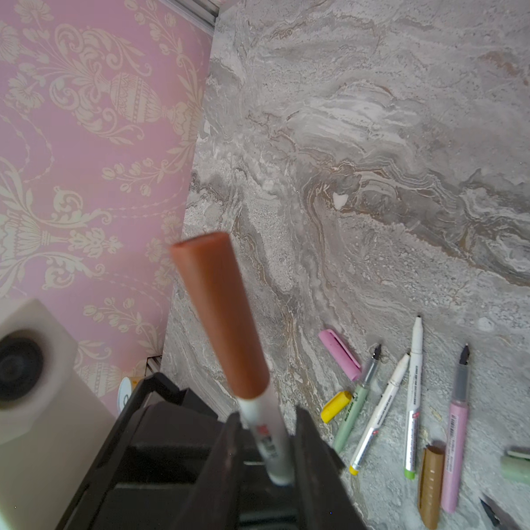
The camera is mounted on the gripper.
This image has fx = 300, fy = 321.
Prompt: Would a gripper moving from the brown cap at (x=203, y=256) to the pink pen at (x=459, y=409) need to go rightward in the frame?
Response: yes

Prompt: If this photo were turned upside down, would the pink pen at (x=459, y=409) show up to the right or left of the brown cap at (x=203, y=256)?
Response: left

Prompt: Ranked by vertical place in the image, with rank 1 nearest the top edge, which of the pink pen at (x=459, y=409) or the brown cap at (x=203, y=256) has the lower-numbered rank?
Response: the brown cap

